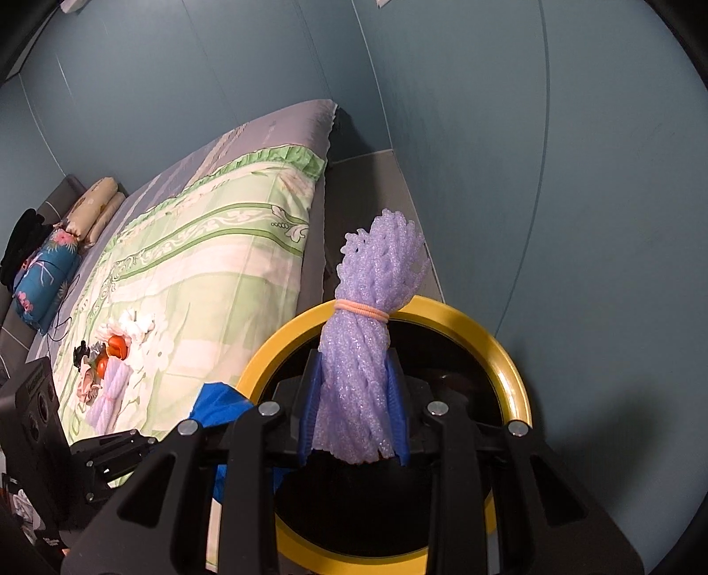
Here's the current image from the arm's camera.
distance camera the bed located at (213, 266)
A: 4.5 inches
B: 31.2 inches
C: 8.6 inches
D: 16.4 inches
D
What's the camera depth reading for the surface at (276, 355)?
A: 18.2 inches
B: 10.4 inches
B
What distance is the surface at (225, 243) from the camera at?
A: 36.0 inches
B: 73.3 inches
C: 8.7 inches
D: 17.7 inches
D
The surface at (273, 126) vs the surface at (347, 383): is the first one farther from the camera?
A: Yes
B: No
A
Let me know the depth of the surface at (496, 93).
A: 3.9 inches
B: 7.3 inches
B
Need the farther of the surface at (212, 162) and the surface at (462, 454) from the camera.
A: the surface at (462, 454)
B: the surface at (212, 162)
B
